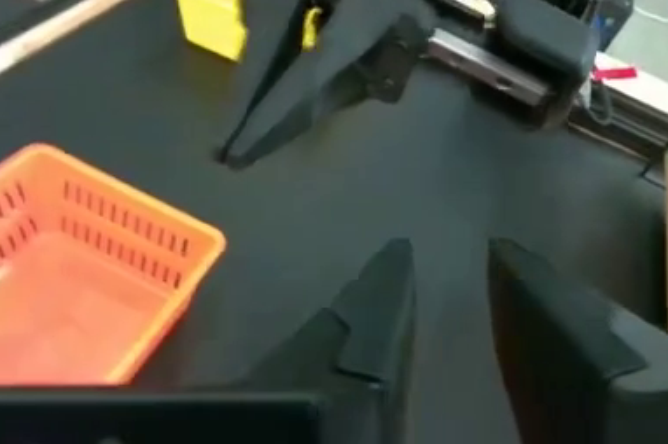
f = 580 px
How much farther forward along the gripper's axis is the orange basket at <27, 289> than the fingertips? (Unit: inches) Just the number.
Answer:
6.1
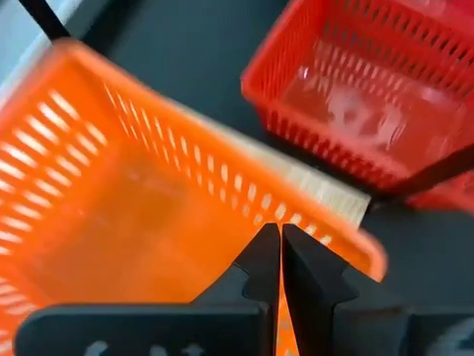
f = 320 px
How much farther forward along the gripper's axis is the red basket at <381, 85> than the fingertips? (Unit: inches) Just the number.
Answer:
6.8
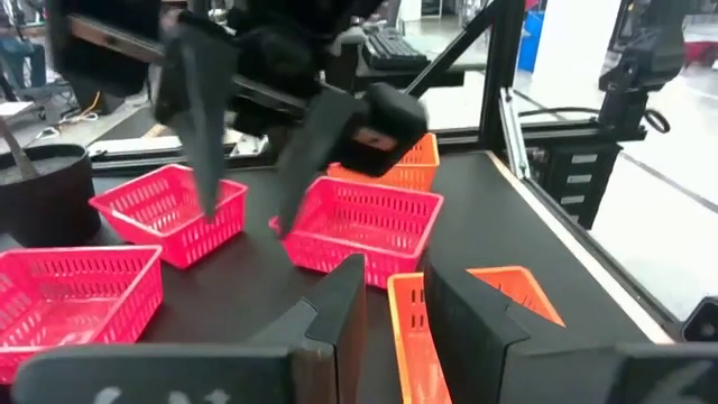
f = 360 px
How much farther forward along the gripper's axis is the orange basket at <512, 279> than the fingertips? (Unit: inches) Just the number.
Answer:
6.2
